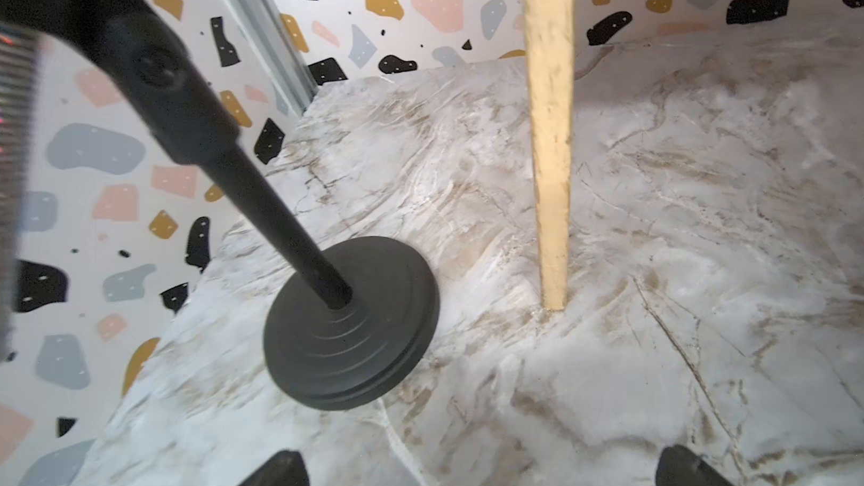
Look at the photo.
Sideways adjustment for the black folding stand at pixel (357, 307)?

8 cm to the left

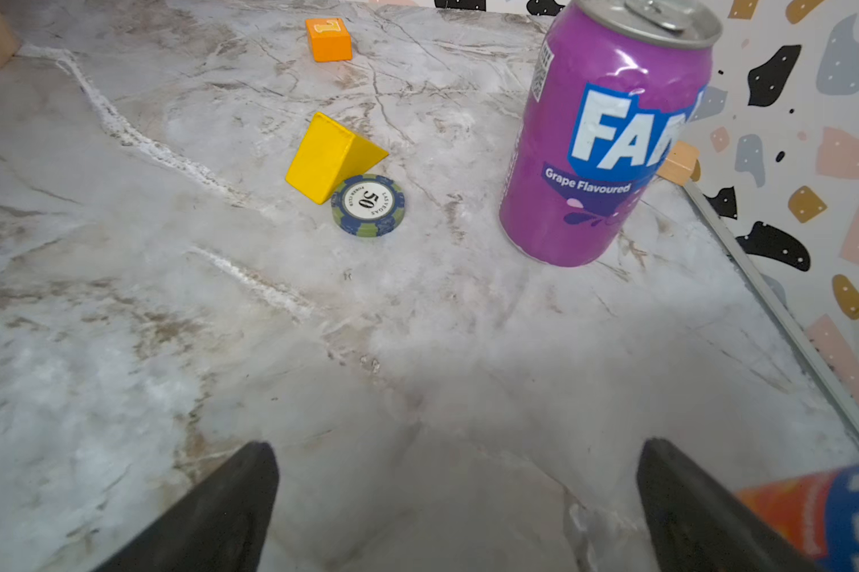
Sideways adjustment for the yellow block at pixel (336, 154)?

7 cm to the left

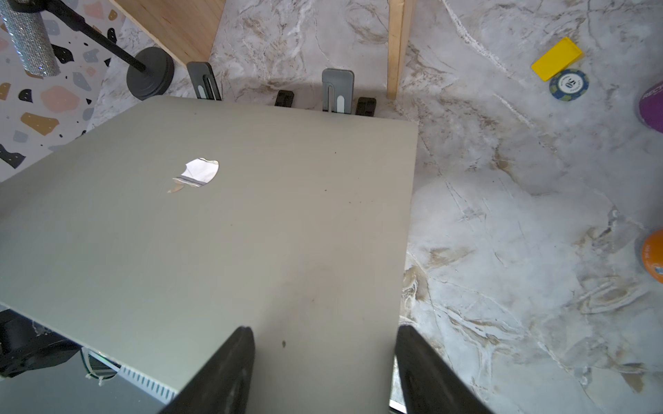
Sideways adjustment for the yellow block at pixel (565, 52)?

31 cm to the right

